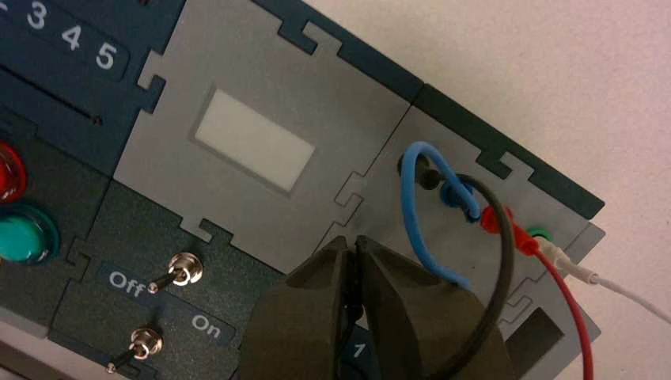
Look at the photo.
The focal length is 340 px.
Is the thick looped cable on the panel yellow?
No, the thick looped cable is blue.
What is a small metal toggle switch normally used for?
Turning a circuit on or off
How far does the camera sit from the point at [271, 107]? No need to be exact. Reply in plain English.
The depth at the point at [271, 107] is 143 millimetres.
Could you estimate how far the point at [81, 100] is from the camera? No need to be exact. Reply in plain English.
Seen from the camera, the point at [81, 100] lies at a depth of 145 millimetres.
How far apart are the red plug at [522, 238] and the point at [397, 30] in real space, point to point? No need to be exact. Reply in plain English.
Measured in 3D, the distance from the red plug at [522, 238] to the point at [397, 30] is 150 millimetres.
Which is nearer to the camera, would you say: the red plug at [522, 238] or the point at [397, 30]? Reply in plain English.
Between the red plug at [522, 238] and the point at [397, 30], the one more in the foreground is the red plug at [522, 238].
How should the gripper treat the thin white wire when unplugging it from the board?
Grip it by its connector and pull gently straight out, rather than tugging on the thin wire.
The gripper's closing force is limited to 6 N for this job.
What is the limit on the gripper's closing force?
The gripper's closing force is limited to 6 N.
